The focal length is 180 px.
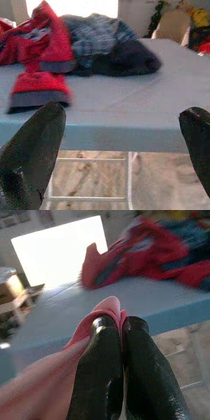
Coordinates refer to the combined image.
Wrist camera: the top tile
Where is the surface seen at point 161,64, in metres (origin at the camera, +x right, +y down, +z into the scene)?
(0.111, -0.080, 0.344)

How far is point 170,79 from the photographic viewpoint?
333mm

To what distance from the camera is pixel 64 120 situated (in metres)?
0.102

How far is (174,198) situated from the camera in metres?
0.856

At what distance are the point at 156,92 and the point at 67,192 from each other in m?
0.807

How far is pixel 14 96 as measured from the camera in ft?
0.706

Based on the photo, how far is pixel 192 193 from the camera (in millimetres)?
874

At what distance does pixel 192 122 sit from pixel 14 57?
38.4 cm

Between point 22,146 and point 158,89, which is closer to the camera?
point 22,146

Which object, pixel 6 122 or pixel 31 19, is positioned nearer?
pixel 6 122

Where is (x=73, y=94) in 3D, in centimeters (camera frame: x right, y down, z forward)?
(-4.6, -1.6, 26.4)

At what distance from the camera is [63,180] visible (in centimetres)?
94.5

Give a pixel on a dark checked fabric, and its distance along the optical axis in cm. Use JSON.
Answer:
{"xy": [95, 35], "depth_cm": 33.9}

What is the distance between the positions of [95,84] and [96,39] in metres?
0.095

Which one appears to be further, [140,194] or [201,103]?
[140,194]

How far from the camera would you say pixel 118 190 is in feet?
2.902

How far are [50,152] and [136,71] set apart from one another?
277mm

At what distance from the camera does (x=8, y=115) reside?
0.209m
